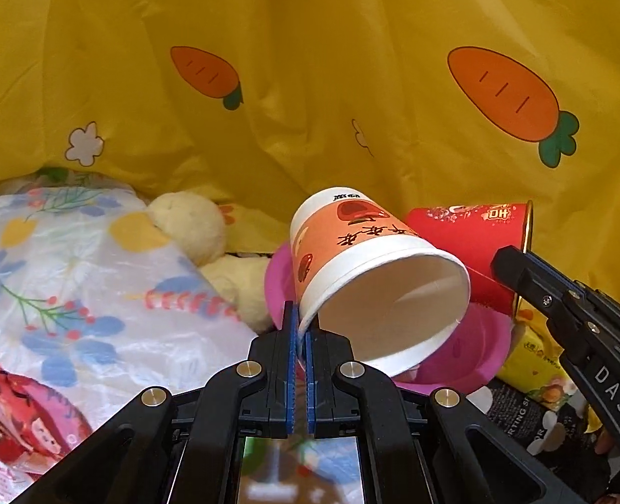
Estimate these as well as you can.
Q: What's the range from the camera to the yellow carrot-print curtain located at (304,67) (inches)? Say it as you would aloud.
A: sixteen inches
Q: Please tell me whether the orange-and-white paper cup located at (370,267) or the tablecloth located at (79,267) is farther from the camera.
A: the tablecloth
Q: How far apart are the orange-and-white paper cup located at (370,267) and the red cup located at (470,242) in real space, point to point (inches)? Say it as you would aloud.
A: four inches
Q: the cream plush toy located at (199,232) or the red cup located at (470,242) nearer to camera
A: the red cup
Q: Where along the depth axis is the surface at (238,367), counting from the camera (inches)? Say it as you would aloud.
A: three inches
Q: What's the depth of the surface at (91,296) in this frame (inches)? Say it as you would aloud.
A: ten inches
Q: How far back from the lens is the surface at (361,394) (inches)? Say it as you would aloud.
A: three inches
Q: Next: the surface at (279,281) or the surface at (323,63), which is closer to the camera?
A: the surface at (279,281)
